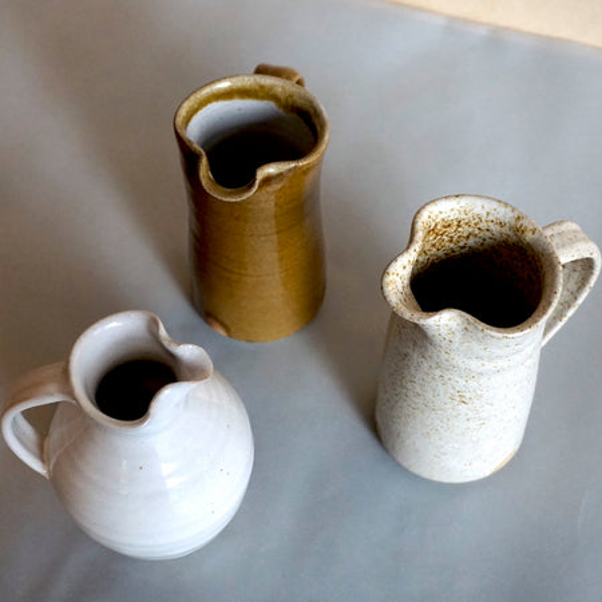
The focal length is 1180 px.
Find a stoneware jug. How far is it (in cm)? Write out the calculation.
Position in the image: (254, 201)
Opposite edges: (257, 67), (260, 340)
Apparent size = sqrt((260 - 257)^2 + (340 - 67)^2) = 273 px
Actual size: about 18.1 cm
Distance from the camera = focal length * actual size / apparent size = 1180 * 18.1 / 273 = 78.2 cm
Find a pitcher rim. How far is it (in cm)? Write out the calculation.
Position in the image: (454, 312)
Opposite edges: (389, 262), (561, 281)
Apparent size = sqrt((561 - 389)^2 + (281 - 262)^2) = 173 px
Actual size: about 9.5 cm
Distance from the camera = focal length * actual size / apparent size = 1180 * 9.5 / 173 = 64.8 cm
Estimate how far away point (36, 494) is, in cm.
78.4
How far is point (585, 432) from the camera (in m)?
0.820
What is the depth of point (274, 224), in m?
0.757
